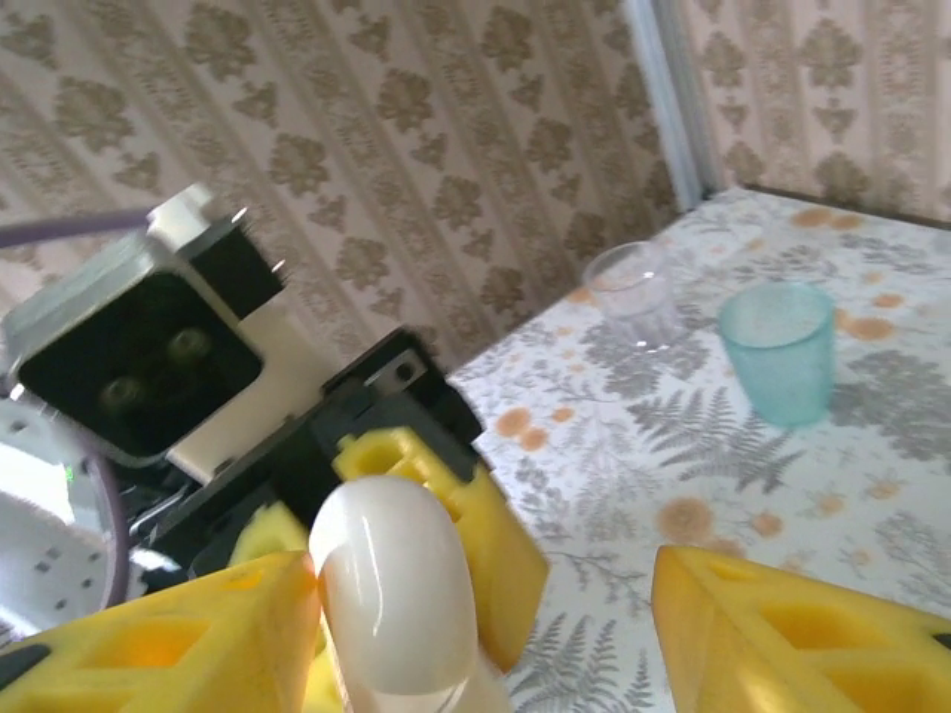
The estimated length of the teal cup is 11 centimeters.
